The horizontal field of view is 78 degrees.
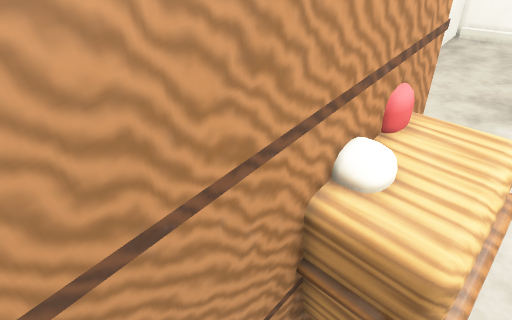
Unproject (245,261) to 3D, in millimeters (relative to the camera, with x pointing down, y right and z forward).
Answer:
(160, -17, 502)

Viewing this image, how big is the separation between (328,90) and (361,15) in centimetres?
11.9

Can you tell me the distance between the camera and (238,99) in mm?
355

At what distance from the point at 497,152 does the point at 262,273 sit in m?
0.527

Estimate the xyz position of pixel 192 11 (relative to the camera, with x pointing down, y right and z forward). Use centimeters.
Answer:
(-12.7, -5.4, 27.4)

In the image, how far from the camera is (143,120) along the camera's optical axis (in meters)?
0.279

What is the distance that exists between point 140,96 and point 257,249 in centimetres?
33.2

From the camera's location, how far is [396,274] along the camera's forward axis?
1.626ft

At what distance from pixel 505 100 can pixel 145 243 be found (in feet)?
8.382

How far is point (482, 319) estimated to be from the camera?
1.052 metres

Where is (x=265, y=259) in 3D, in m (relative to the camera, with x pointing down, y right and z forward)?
(0.171, 0.016, 0.549)

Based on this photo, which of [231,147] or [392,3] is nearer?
[231,147]

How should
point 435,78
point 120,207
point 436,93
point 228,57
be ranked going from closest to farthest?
point 120,207
point 228,57
point 436,93
point 435,78

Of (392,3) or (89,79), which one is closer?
(89,79)

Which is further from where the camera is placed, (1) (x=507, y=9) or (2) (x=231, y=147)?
(1) (x=507, y=9)

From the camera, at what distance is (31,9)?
19.5 cm

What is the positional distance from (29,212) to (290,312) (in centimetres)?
64.7

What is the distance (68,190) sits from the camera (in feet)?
0.833

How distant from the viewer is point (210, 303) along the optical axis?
0.473 m

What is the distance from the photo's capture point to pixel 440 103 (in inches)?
84.93

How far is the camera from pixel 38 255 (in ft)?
0.840

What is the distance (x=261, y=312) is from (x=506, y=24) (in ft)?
11.444

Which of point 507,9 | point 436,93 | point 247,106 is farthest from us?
point 507,9
